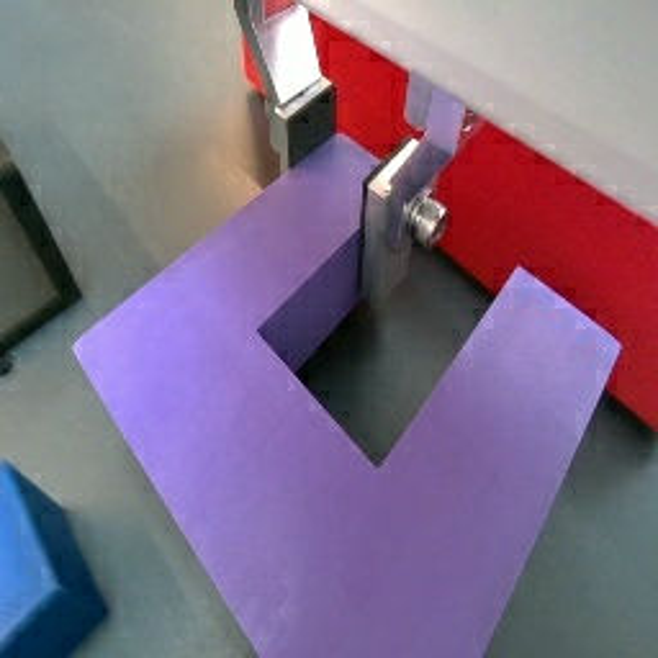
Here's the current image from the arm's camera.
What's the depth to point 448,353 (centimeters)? around 15.4 cm
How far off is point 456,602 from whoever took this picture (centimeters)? around 8.1 cm
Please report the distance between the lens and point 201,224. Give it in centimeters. around 17.7 cm
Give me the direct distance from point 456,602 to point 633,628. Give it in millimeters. around 75 mm
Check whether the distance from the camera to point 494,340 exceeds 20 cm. no
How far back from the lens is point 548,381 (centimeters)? around 10.6 cm
